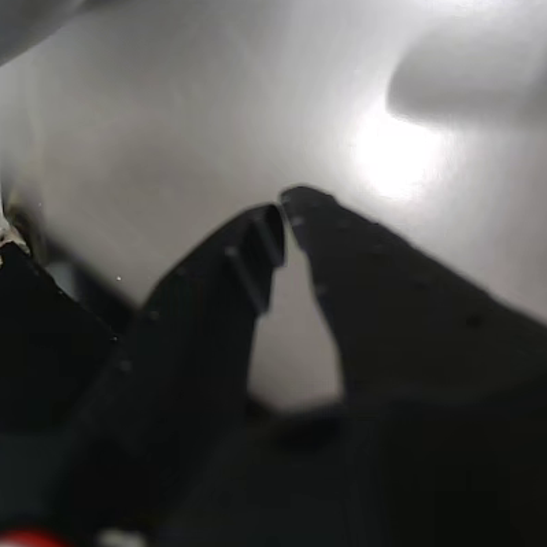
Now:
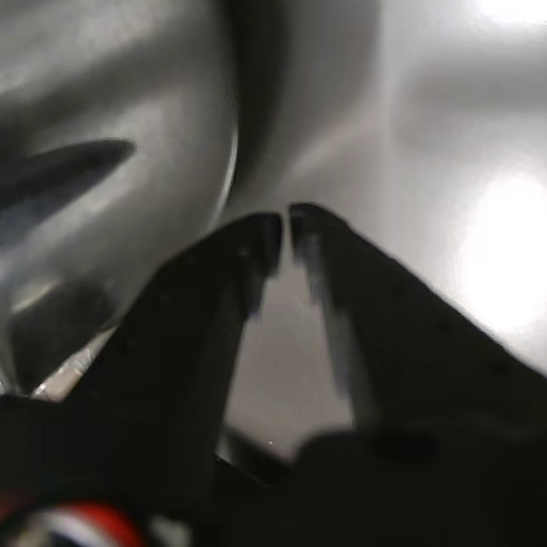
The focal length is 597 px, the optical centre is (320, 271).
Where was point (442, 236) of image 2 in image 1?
[360, 4]
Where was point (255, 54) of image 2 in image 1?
out of view
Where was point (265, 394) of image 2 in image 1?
[120, 211]
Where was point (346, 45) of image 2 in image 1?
out of view
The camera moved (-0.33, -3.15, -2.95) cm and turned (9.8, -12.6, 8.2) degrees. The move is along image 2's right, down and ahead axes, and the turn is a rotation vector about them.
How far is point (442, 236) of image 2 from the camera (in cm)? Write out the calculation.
Same point in image 1: (360, 4)
Lens distortion: too large to triangulate
Depth by eye ≈ 15.5 cm
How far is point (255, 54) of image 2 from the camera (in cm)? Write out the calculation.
Same point in image 1: out of view, so can't triangulate
Depth by eye ≈ 15.6 cm
